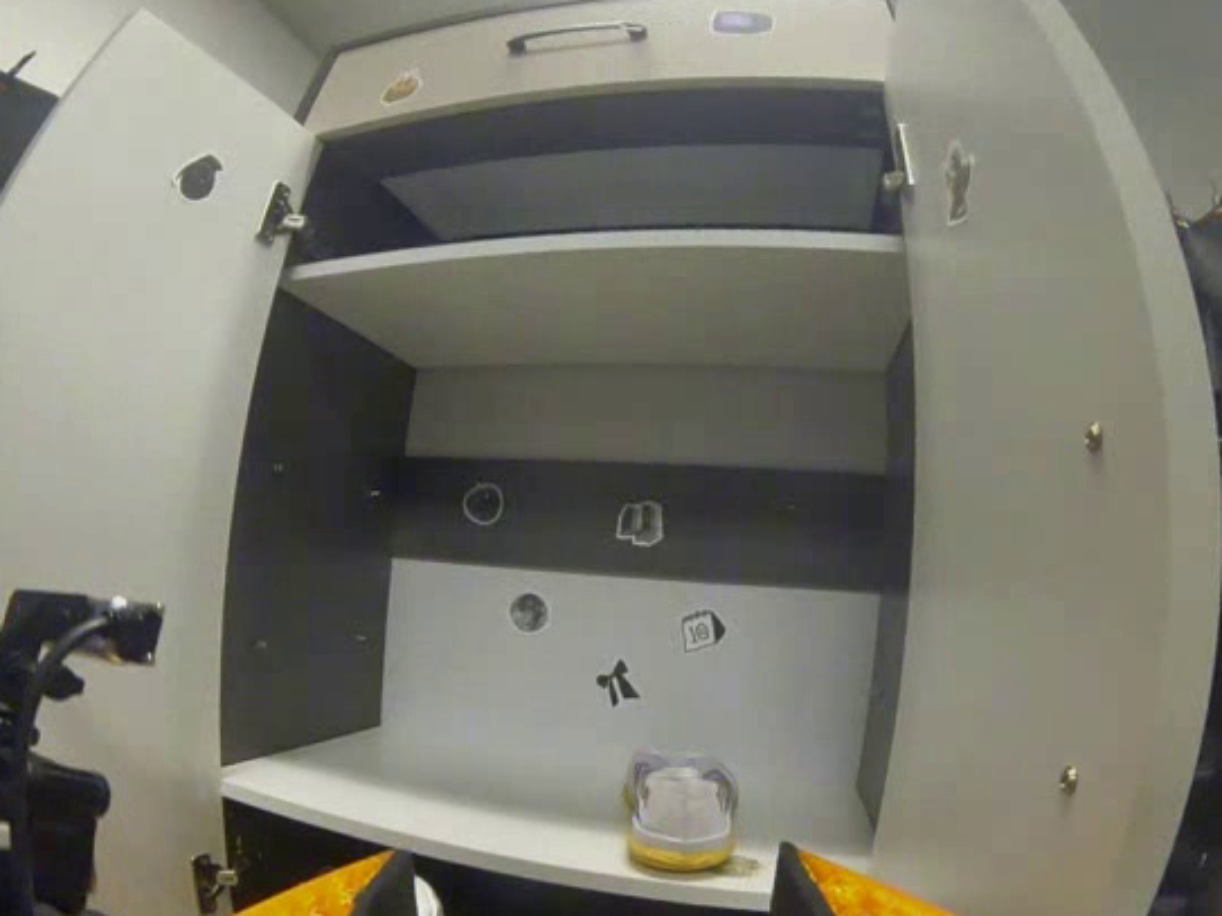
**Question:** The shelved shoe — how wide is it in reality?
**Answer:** My estimate is 6.7 centimetres.

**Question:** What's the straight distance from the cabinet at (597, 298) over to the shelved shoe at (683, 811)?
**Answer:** Best guess: 42.4 centimetres.

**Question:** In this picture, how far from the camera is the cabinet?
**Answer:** 52.5 centimetres, roughly.

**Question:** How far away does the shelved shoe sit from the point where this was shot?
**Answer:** 39.9 centimetres or so.

